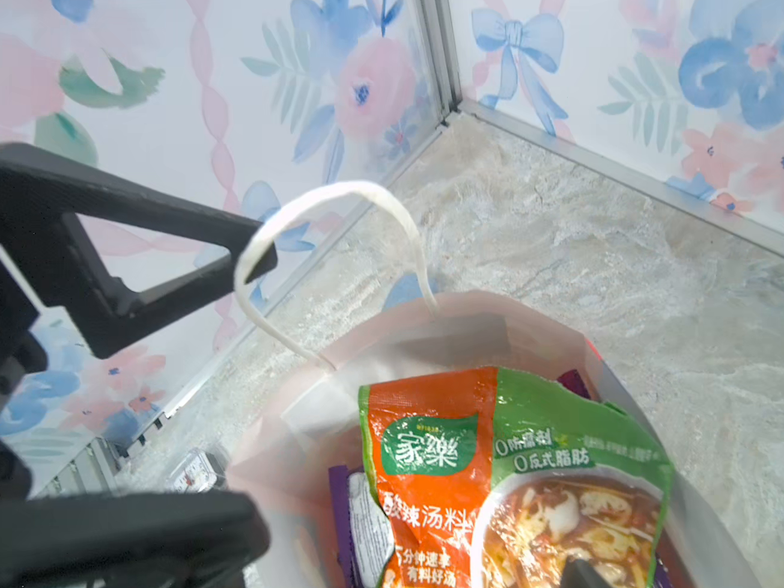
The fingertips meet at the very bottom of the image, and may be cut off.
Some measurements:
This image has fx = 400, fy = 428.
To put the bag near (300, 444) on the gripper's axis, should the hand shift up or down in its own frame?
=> Move down.
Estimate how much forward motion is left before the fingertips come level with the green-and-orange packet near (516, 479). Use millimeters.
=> 70 mm along the approach axis.
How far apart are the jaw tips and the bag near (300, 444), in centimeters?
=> 15.5 cm, roughly.
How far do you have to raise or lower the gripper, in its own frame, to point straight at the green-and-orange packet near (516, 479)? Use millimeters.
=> Go 37 mm down.
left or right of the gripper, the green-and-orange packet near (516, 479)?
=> Confirmed: right.
